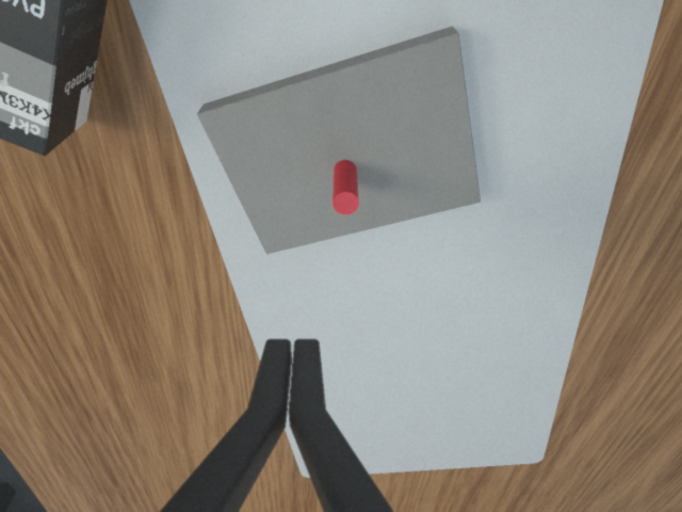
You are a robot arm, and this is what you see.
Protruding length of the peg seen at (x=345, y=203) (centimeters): 3.3
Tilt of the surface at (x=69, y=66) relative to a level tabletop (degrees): 90
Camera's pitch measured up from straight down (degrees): 38
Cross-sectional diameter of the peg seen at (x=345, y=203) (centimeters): 1.2
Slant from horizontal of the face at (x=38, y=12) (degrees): 0
